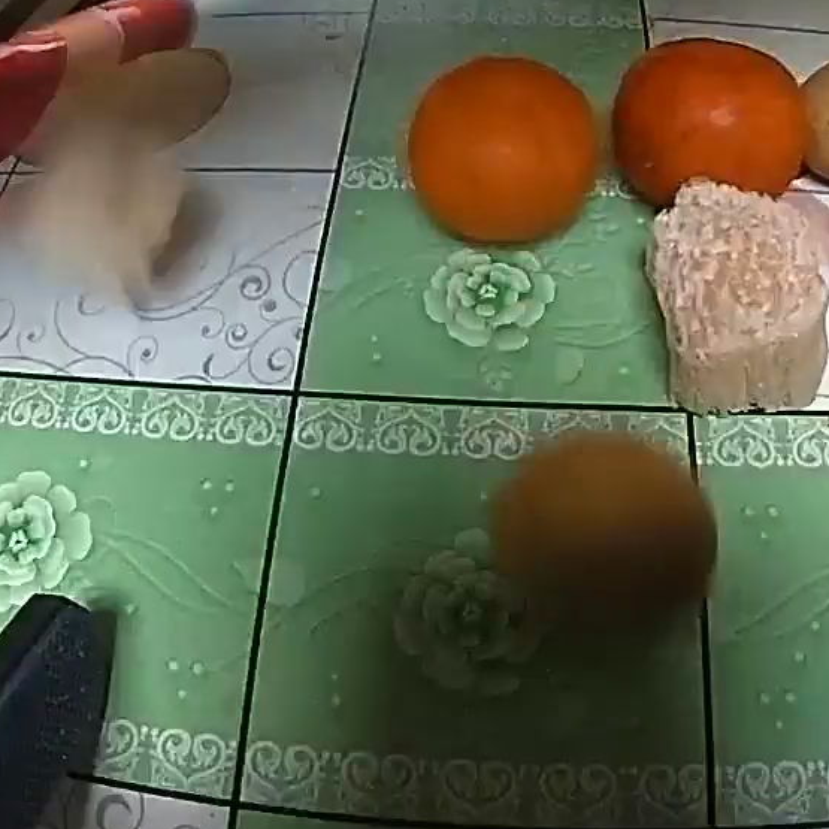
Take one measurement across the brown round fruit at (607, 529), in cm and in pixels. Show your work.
Real size ≈ 2.9 cm
Edge pixels: (489, 529), (716, 529)
Size in the image = 716 - 489 = 227 px
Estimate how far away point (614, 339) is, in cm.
13.9
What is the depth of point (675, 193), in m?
0.138
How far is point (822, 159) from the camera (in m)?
0.152
